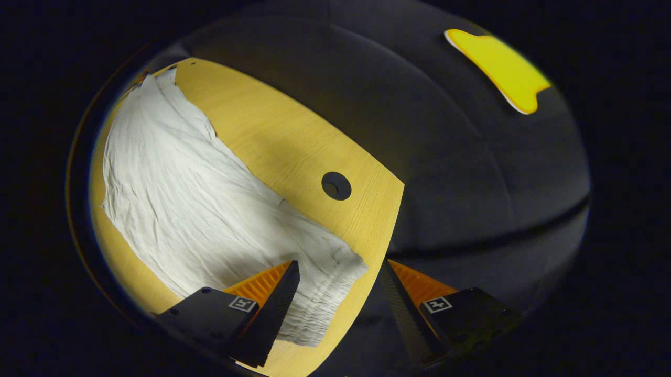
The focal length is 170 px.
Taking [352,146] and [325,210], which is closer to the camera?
[325,210]

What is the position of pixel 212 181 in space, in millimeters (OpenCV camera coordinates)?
(-158, -16, 172)

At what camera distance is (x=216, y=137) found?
19.5cm

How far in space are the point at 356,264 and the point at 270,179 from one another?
0.18 m

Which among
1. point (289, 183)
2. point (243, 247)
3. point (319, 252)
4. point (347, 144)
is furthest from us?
point (347, 144)

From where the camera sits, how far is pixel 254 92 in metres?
0.29

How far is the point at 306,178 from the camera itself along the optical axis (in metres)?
0.25

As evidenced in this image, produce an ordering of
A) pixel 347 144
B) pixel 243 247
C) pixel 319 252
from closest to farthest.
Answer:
1. pixel 243 247
2. pixel 319 252
3. pixel 347 144

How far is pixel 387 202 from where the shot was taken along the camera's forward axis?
31.7 cm

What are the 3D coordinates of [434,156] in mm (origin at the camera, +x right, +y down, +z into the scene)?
(178, -74, 263)

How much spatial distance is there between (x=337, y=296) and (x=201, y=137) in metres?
0.32

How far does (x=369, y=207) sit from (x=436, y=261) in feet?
0.83

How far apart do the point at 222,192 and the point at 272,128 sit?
160 millimetres

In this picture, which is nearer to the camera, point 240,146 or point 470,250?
point 240,146

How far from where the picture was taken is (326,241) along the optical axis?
0.21 m

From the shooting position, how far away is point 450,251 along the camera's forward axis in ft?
1.03

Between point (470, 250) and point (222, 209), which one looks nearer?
point (222, 209)

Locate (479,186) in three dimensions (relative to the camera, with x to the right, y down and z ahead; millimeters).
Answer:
(278, -13, 239)

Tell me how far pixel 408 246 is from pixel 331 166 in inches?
13.03

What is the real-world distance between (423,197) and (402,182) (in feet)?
0.21

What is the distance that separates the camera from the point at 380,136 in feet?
0.97

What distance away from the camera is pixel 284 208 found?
206 mm

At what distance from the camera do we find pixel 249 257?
15.4 cm
